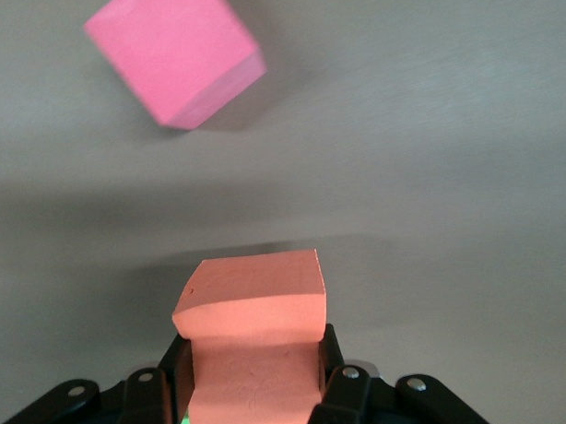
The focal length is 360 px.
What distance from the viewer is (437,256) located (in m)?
0.24

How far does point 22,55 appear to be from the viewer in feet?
0.73

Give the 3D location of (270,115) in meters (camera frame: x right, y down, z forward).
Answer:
(-0.008, -0.062, 0.228)

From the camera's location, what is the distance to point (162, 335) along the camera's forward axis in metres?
0.26

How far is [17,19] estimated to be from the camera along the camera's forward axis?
220 millimetres

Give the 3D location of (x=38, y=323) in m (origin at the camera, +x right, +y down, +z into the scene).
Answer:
(-0.178, 0.082, 0.256)

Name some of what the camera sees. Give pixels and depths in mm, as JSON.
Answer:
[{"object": "orange block", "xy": [251, 343], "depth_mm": 138}]

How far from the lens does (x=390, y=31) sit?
0.22m

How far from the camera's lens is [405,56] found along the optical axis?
220mm

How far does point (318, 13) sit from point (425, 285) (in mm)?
191

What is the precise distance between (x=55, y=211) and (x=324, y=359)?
0.692 feet

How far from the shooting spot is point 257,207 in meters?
0.24

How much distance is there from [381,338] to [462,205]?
0.356ft

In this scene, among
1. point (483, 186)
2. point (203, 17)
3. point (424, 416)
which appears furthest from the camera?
point (483, 186)

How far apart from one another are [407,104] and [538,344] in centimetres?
19.4

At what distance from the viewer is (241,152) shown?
0.761 ft

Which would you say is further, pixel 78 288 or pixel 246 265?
pixel 78 288

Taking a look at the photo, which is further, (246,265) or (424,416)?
(246,265)
